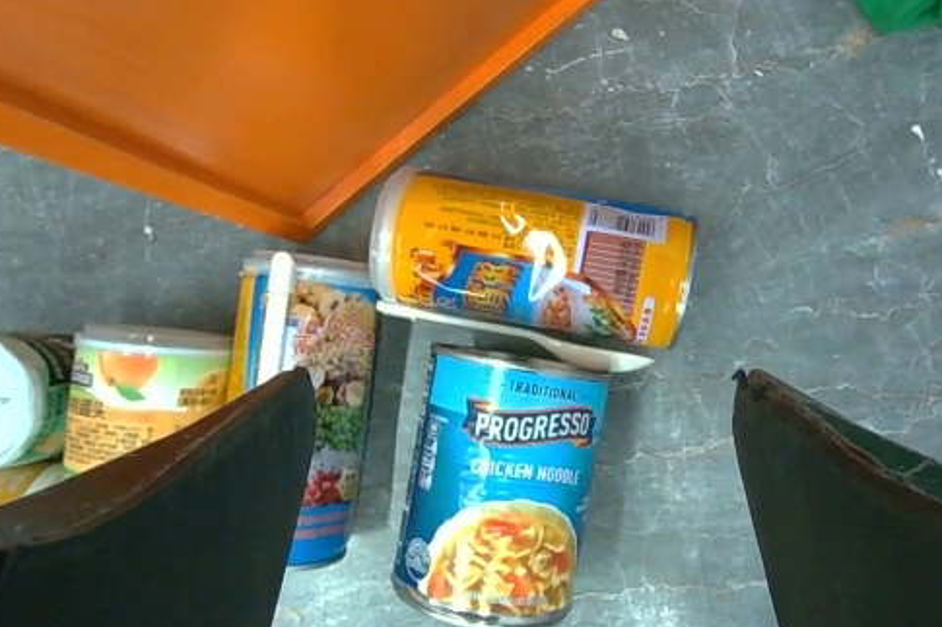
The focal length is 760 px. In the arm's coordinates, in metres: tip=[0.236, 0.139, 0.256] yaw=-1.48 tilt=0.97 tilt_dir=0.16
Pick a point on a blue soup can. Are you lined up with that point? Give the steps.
Blue soup can: at (502, 484)
Going straight down, the gripper lands at: (565, 384)
Error right in the picture ≈ -0.026 m
Error up in the picture ≈ -0.041 m
Picture right, in the arm's axes = (cos(yaw), sin(yaw)) = (cos(-1.48), sin(-1.48)) = (0.091, -0.996)
Picture up, in the arm's axes = (-sin(yaw), cos(yaw)) = (0.996, 0.091)
Move = error right * picture right + error up * picture up = -0.026 * (0.091, -0.996) + (-0.041) * (0.996, 0.091) = (-0.043, 0.022) m
New position = tip + move = (0.236, 0.139) + (-0.043, 0.022) = (0.193, 0.161) m
Distance to move = sqrt((-0.043)^2 + 0.022^2) = 0.048 m
Lined up (within 0.02 m)? 0.048 >= 0.02, so no
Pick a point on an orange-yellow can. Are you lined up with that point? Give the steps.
Orange-yellow can: at (535, 261)
Going straight down, the gripper lands at: (565, 384)
Error right in the picture ≈ -0.014 m
Error up in the picture ≈ 0.055 m
Picture right, in the arm's axes = (cos(yaw), sin(yaw)) = (cos(-1.48), sin(-1.48)) = (0.091, -0.996)
Picture up, in the arm's axes = (-sin(yaw), cos(yaw)) = (0.996, 0.091)
Move = error right * picture right + error up * picture up = -0.014 * (0.091, -0.996) + 0.055 * (0.996, 0.091) = (0.054, 0.019) m
New position = tip + move = (0.236, 0.139) + (0.054, 0.019) = (0.290, 0.158) m
Distance to move = sqrt(0.054^2 + 0.019^2) = 0.057 m
Lined up (within 0.02 m)? 0.057 >= 0.02, so no
